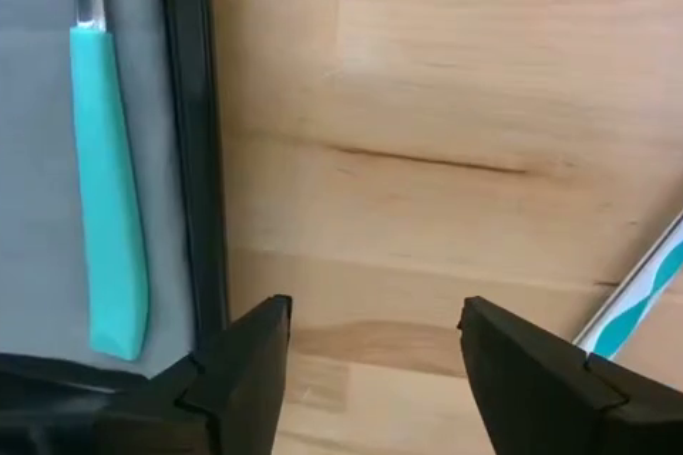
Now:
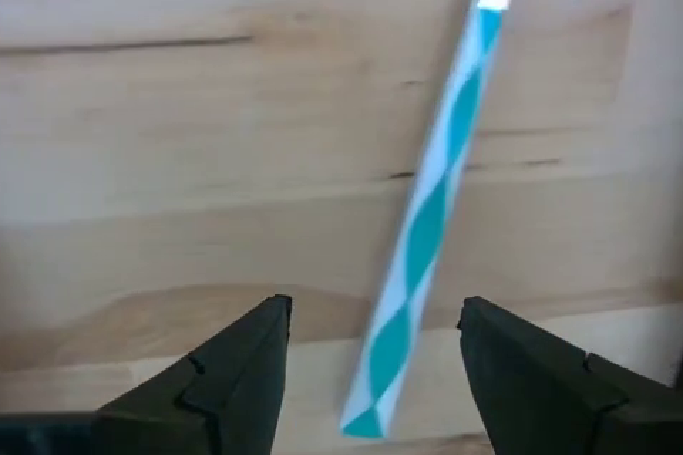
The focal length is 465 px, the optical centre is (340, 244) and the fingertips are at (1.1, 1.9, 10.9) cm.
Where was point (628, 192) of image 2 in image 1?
out of view
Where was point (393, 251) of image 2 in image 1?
[583, 333]
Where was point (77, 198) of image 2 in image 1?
[360, 248]
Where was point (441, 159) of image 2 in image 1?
[651, 281]
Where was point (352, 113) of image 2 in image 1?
[582, 234]
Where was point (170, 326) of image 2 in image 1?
[390, 346]
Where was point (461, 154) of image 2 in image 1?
[668, 280]
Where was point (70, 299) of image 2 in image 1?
[328, 312]
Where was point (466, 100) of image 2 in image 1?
out of view
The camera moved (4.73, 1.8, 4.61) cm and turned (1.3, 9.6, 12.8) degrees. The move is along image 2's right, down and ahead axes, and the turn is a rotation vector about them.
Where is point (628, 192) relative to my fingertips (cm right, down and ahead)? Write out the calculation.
Match in image 1: out of view, so can't triangulate
Estimated depth ≈ 13.0 cm
Right of the camera ≈ 8.2 cm
Down from the camera ≈ -1.5 cm
From the fingertips = (right, down, depth) - fingertips = (8.2, -1.5, 13.0) - (1.1, 1.9, 10.9) = (7.1, -3.4, 2.1) cm
Would closing now pinch that exact spot? no
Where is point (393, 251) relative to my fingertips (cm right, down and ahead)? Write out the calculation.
Match in image 1: (583, 333)
Lens distortion: small
Corrected for the turn = (583, 333) rotated by (-1.3, -9.6, -12.8) degrees = (506, 293)
Disparity in x = 506 - 393 = 113 px
Pixels from centre = 506 - 340 = 166 px
Depth = (focal length · move right - pixels from centre · move ahead) / disparity = (465 · 4.73 - 166 · 4.61) / 113 = (2199.45 - 765.26) / 113 = 1434.19 / 113 = 12.7 cm
Right of the camera = (x - centre x) · depth / focal length = (393 - 340) · 12.7 / 465 = 1.4 cm
Down from the camera = (y - centre y) · depth / focal length = (251 - 244) · 12.7 / 465 = 0.2 cm
From the fingertips = (right, down, depth) - fingertips = (1.4, 0.2, 12.7) - (1.1, 1.9, 10.9) = (0.3, -1.7, 1.8) cm
Would closing now pinch that exact spot? no
